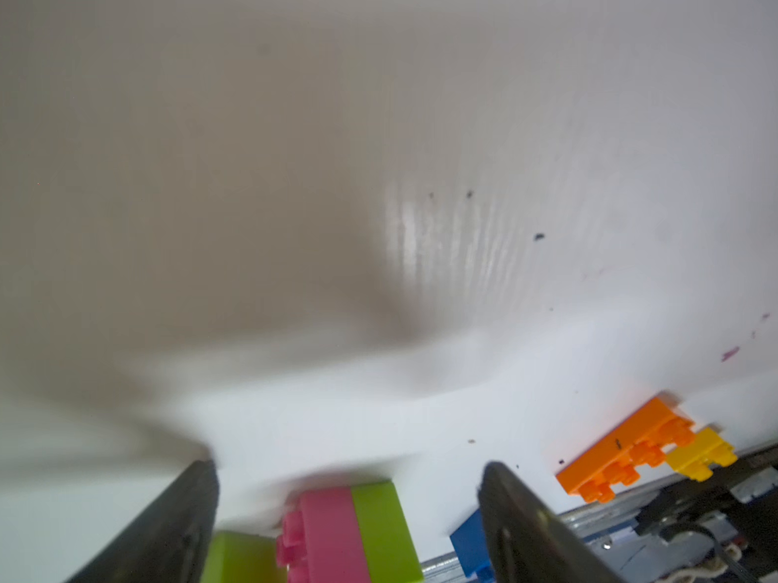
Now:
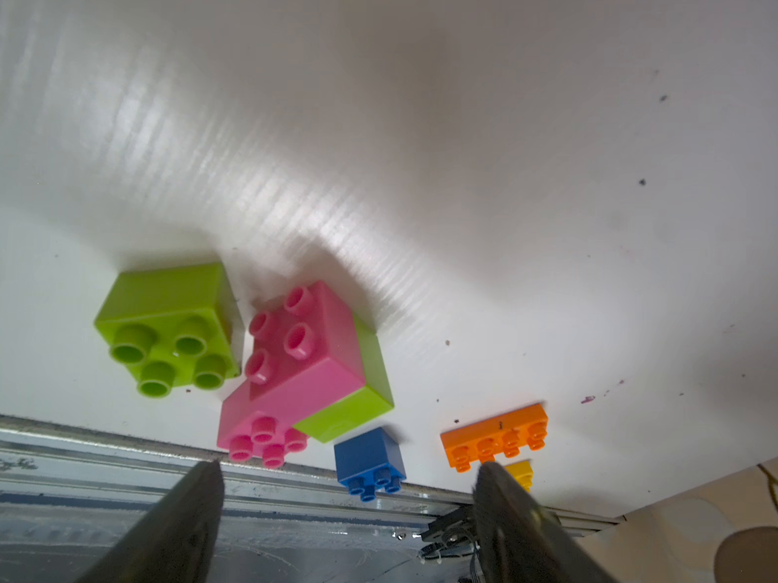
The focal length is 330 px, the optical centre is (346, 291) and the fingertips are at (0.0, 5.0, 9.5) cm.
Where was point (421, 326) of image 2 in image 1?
[432, 452]
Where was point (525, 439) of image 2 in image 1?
[663, 440]
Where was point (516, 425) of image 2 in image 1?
[639, 437]
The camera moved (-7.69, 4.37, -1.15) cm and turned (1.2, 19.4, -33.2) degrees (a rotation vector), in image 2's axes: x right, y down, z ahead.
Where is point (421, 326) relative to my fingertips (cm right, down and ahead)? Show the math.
Match in image 1: (432, 452)
Lens distortion: small
With the camera's turn undone = (432, 452) rotated by (-1.2, -19.4, 33.2) degrees = (218, 453)
Shift in x = 218 - 421 = -203 px
Pixels from centre = 218 - 346 = -128 px
Depth = (focal length * move right - pixels from centre * move ahead) / shift = (330 * (-7.69) - (-128) * (-1.15)) / (-203) = (-2537.7 - 147.2) / (-203) = -2684.9 / (-203) = 13.2 cm
Right of the camera = (x - centre x) * depth / focal length = (421 - 346) * 13.2 / 330 = 3.0 cm
Down from the camera = (y - centre y) * depth / focal length = (326 - 291) * 13.2 / 330 = 1.4 cm
From the fingertips = (right, down, depth) - fingertips = (3.0, 1.4, 13.2) - (0.0, 5.0, 9.5) = (3.0, -3.6, 3.7) cm
Is that point where the fingertips would close? no
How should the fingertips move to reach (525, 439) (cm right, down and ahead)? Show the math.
Match in image 1: (663, 440)
Lens distortion: small
With the camera's turn undone = (663, 440) rotated by (-1.2, -19.4, 33.2) degrees = (399, 519)
Shift in x = 399 - 525 = -126 px
Pixels from centre = 399 - 346 = 53 px
Depth = (focal length * move right - pixels from centre * move ahead) / shift = (330 * (-7.69) - 53 * (-1.15)) / (-126) = (-2537.7 - (-60.95)) / (-126) = -2476.75 / (-126) = 19.7 cm
Right of the camera ~ 10.7 cm
Down from the camera ~ 8.3 cm
From the fingertips = (right, down, depth) - fingertips = (10.7, 8.3, 19.7) - (0.0, 5.0, 9.5) = (10.7, 3.3, 10.2) cm
Is that point where the fingertips would close? no
